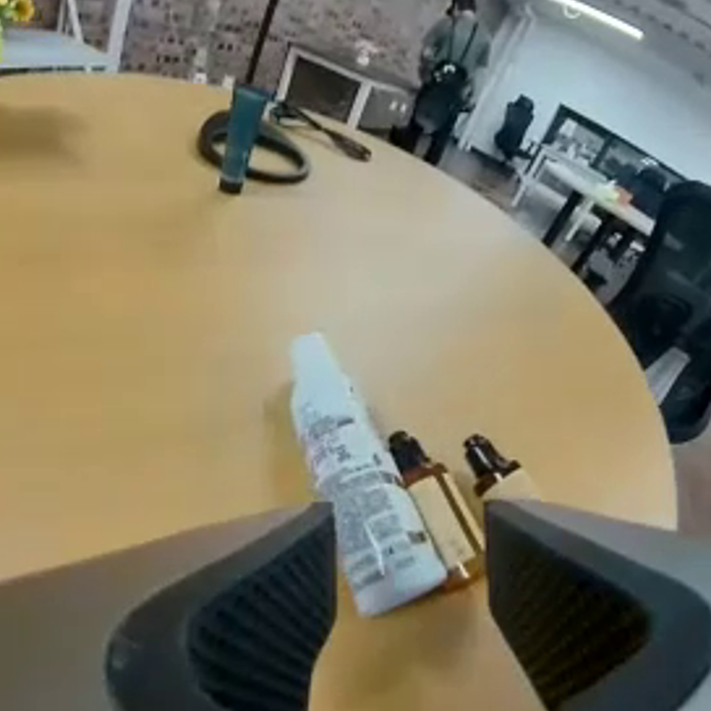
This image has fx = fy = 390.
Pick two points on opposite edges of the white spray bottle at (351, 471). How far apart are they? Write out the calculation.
True size ~ 3.6 cm
Edge pixels: (316, 490), (388, 452)
Size in the image = sqrt((388 - 316)**2 + (490 - 452)**2) = 81 px
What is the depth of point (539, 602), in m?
0.071
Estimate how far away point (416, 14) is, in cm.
358.8
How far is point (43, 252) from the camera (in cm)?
21.8
